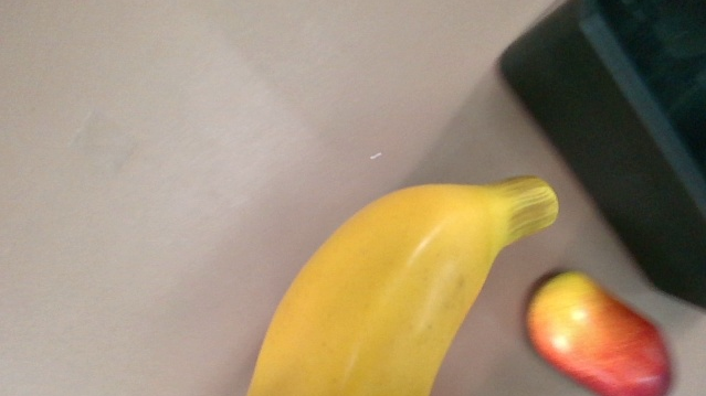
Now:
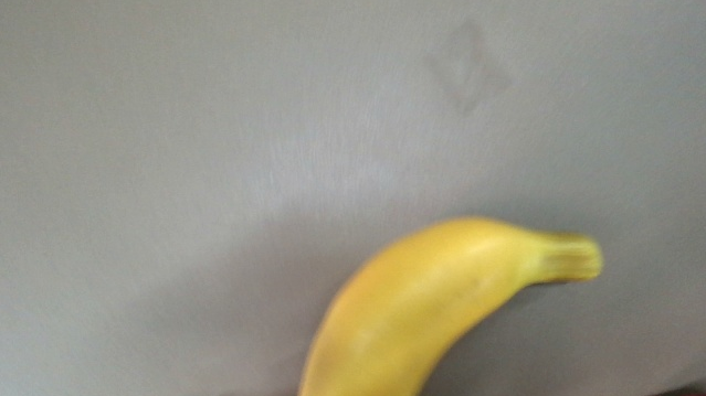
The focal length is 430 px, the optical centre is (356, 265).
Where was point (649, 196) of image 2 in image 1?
[249, 188]
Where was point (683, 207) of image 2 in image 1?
[273, 188]
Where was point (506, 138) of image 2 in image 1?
[145, 181]
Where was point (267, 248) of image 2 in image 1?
[25, 294]
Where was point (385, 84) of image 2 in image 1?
[53, 173]
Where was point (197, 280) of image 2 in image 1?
out of view
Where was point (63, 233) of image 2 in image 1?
out of view
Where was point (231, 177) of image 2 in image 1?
out of view
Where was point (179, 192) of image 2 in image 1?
out of view
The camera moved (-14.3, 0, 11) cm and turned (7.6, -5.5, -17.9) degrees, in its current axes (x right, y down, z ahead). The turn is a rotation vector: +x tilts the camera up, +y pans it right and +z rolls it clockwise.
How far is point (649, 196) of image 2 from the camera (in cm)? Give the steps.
In image 1: (249, 188)
Lens distortion: small
With the camera's turn undone = (249, 188) rotated by (-7.6, 5.5, 17.9) degrees = (312, 224)
Parallax in x = 312 - 649 = -337 px
Pixels from centre = 312 - 356 = -44 px
Depth = (focal length * move right - pixels from centre * move ahead) / parallax = (430 * (-14.3) - (-44) * 11) / (-337) = (-6149 - (-484)) / (-337) = -5665 / (-337) = 16.8 cm
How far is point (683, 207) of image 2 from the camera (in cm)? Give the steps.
In image 1: (273, 188)
Lens distortion: small
With the camera's turn undone = (273, 188) rotated by (-7.6, 5.5, 17.9) degrees = (334, 231)
Parallax in x = 334 - 683 = -349 px
Pixels from centre = 334 - 356 = -22 px
Depth = (focal length * move right - pixels from centre * move ahead) / parallax = (430 * (-14.3) - (-22) * 11) / (-349) = (-6149 - (-242)) / (-349) = -5907 / (-349) = 16.9 cm
